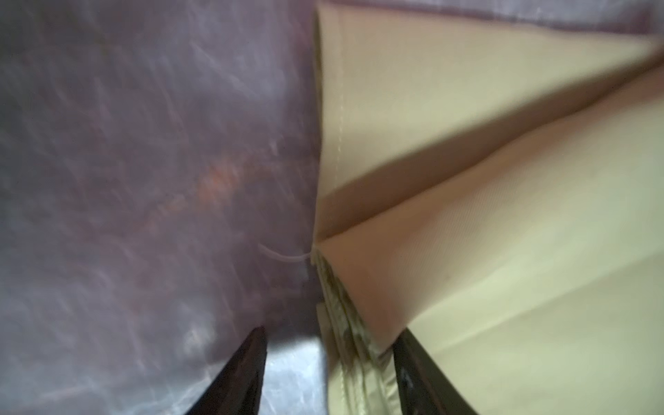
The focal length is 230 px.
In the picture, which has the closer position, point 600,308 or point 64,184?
point 64,184

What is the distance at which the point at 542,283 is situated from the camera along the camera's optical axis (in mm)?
100

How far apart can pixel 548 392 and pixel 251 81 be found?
0.184m

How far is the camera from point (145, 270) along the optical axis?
8.7cm

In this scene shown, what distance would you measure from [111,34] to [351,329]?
0.130 metres

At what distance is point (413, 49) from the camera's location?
0.283 feet

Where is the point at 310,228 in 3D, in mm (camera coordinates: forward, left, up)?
(98, 8, -9)

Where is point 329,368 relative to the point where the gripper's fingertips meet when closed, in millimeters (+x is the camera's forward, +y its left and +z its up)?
(10, -1, -17)

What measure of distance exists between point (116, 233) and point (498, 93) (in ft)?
0.502

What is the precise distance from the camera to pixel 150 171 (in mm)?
84

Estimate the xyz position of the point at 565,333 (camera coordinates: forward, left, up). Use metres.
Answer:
(0.108, -0.109, -0.055)

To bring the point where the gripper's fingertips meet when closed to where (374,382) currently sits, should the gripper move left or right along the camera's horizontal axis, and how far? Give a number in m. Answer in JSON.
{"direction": "right", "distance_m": 0.020}

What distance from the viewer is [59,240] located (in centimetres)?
8.1

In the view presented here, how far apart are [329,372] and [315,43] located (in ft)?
0.421

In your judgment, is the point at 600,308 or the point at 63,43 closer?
the point at 63,43

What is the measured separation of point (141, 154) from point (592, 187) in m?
0.164

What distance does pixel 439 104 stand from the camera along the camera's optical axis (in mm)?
90

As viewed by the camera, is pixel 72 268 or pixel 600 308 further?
pixel 600 308

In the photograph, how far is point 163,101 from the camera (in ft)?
0.268

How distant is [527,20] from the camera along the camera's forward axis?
0.096m

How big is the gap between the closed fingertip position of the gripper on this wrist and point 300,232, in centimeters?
4.2

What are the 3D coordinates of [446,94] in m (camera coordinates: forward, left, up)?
(0.090, -0.045, 0.040)

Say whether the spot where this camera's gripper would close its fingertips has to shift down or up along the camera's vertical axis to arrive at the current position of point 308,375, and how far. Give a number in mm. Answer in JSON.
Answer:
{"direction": "down", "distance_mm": 21}

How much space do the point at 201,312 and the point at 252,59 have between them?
3.67 inches

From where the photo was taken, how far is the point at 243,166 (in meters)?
0.089
